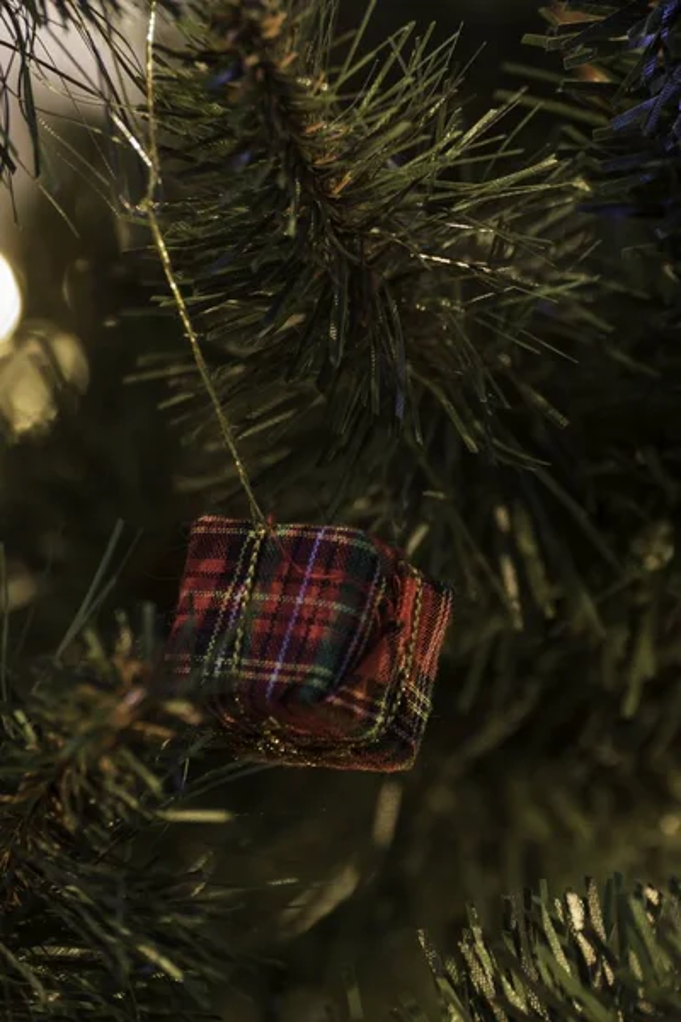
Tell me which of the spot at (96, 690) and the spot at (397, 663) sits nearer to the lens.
spot at (96, 690)

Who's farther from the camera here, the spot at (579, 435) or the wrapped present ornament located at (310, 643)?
spot at (579, 435)

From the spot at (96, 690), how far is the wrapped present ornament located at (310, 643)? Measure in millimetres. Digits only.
38

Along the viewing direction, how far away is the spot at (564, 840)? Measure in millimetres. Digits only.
339

